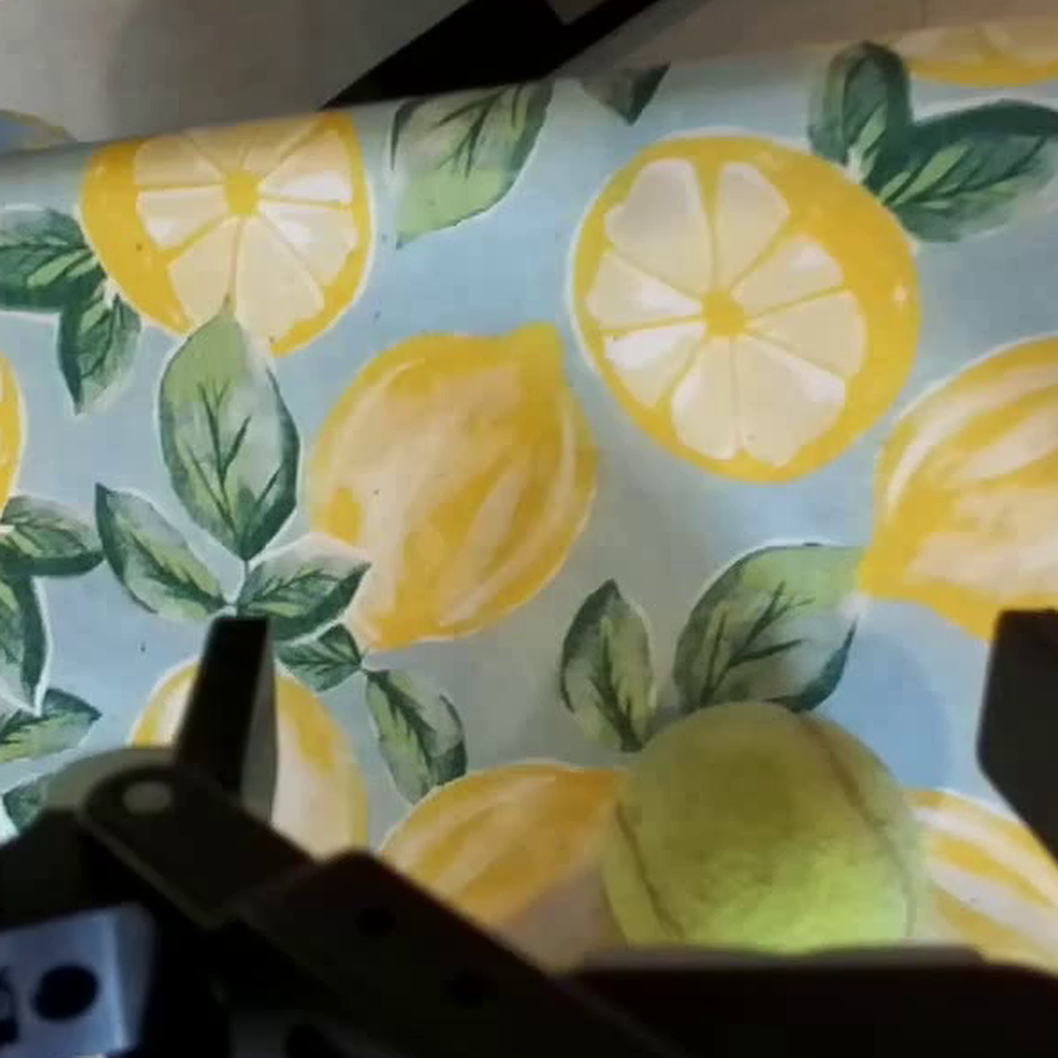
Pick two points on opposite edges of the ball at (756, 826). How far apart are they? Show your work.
Real size ≈ 5.9 cm
Edges: (616, 818), (918, 836)
Apparent size = √((918 - 616)² + (836 - 818)²) = 303 px
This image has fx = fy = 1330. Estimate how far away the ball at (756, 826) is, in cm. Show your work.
Distance from the camera = focal length × real size / apparent size = 1330 × 5.9 / 303 = 25.9 cm
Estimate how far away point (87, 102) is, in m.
1.140
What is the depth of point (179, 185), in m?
0.330
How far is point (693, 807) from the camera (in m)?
0.262
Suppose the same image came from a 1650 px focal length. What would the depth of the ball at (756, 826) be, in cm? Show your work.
Distance from the camera = focal length × real size / apparent size = 1650 × 5.9 / 303 = 32.1 cm
